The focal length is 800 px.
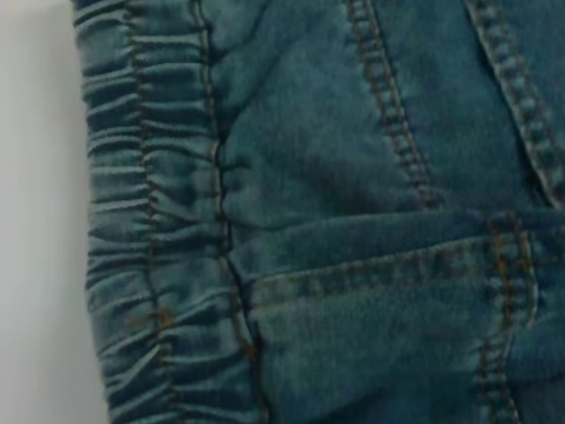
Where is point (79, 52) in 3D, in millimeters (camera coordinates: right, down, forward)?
(-63, -50, 251)

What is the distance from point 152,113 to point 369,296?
0.090 meters

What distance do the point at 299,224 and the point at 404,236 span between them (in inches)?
1.37

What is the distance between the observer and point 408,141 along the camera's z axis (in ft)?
0.809

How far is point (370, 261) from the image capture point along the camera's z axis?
0.209 metres

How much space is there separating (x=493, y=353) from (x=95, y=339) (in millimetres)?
106

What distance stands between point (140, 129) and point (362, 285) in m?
0.086

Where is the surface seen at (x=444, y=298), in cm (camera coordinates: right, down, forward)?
(4.1, 2.2, 20.5)

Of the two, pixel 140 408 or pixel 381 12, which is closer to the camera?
pixel 140 408

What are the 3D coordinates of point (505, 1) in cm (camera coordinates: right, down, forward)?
(7.1, -6.7, 26.5)

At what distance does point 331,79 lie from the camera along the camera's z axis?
9.96 inches

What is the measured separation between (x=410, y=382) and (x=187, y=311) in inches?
2.42

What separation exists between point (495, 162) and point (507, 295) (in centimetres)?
5.4

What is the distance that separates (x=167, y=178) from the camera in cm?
23.7

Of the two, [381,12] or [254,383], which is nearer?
[254,383]

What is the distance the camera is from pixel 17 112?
0.836ft

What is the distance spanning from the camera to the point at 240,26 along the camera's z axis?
25.8 cm

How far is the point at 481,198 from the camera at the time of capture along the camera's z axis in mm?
240

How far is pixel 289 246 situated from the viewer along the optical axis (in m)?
0.215

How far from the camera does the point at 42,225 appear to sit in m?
0.239
